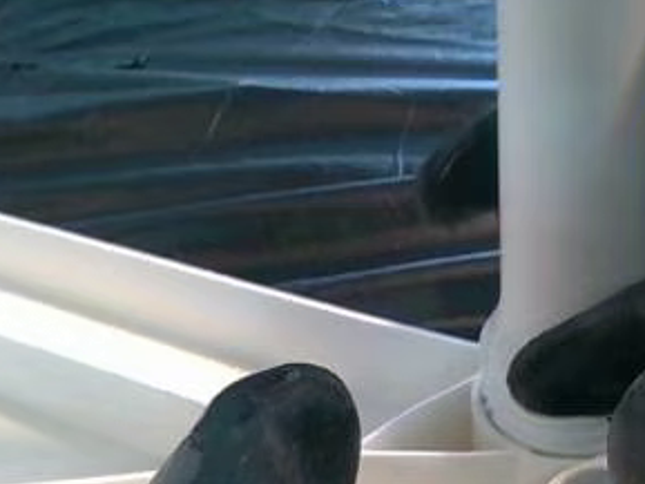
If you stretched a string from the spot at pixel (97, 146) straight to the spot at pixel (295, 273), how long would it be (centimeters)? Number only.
14.1
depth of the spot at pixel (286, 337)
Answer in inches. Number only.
9.8
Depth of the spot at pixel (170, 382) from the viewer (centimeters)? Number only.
24.2
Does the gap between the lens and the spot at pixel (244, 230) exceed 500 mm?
No
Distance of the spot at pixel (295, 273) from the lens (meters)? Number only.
0.316
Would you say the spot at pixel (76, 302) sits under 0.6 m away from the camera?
Yes
